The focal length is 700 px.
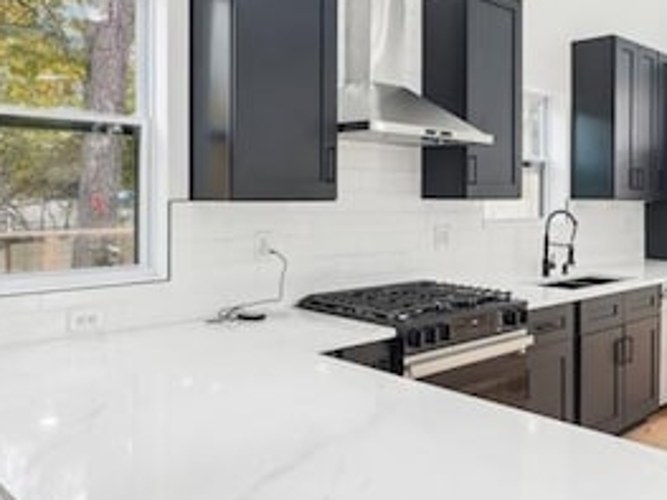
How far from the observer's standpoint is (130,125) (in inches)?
112

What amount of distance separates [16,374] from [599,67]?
384cm

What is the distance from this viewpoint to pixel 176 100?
9.35ft

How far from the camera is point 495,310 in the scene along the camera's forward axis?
299 centimetres

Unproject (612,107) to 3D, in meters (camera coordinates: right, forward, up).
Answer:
(1.85, 4.37, 0.94)

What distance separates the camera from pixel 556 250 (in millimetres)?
4677

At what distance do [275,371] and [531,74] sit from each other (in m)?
3.08

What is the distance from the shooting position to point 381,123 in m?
2.94

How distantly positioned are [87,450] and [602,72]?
4.04m

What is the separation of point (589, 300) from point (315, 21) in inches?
80.2

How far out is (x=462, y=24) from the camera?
11.5 feet

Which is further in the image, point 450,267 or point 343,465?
point 450,267

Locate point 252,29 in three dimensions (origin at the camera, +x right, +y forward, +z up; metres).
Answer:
(-0.29, 2.68, 0.84)

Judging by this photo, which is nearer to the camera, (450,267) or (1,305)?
(1,305)

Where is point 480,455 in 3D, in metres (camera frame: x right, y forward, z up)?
(0.29, 1.33, -0.38)

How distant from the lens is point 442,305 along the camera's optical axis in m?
2.94

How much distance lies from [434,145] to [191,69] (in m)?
1.37

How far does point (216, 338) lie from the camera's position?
2.57 meters

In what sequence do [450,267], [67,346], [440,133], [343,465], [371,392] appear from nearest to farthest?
[343,465] → [371,392] → [67,346] → [440,133] → [450,267]

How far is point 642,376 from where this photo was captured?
4.10 m

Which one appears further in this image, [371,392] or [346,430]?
[371,392]

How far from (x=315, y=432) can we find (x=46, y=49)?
1.88 meters

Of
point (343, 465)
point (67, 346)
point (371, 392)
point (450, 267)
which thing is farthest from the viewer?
point (450, 267)
